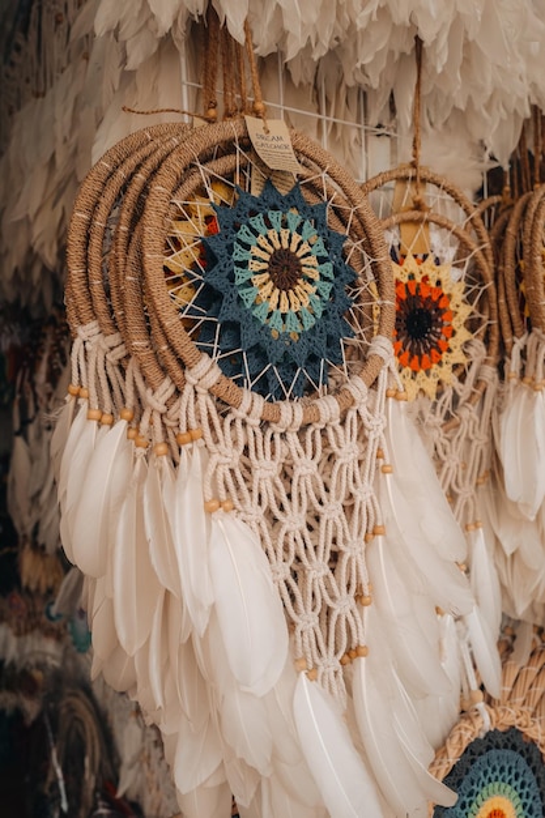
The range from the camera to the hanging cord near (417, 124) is 0.988 metres.
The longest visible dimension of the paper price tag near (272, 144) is 0.052 metres.
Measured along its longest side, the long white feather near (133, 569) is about 0.135 metres.
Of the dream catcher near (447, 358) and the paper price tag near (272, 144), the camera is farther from the dream catcher.
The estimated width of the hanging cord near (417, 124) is 0.006 metres.
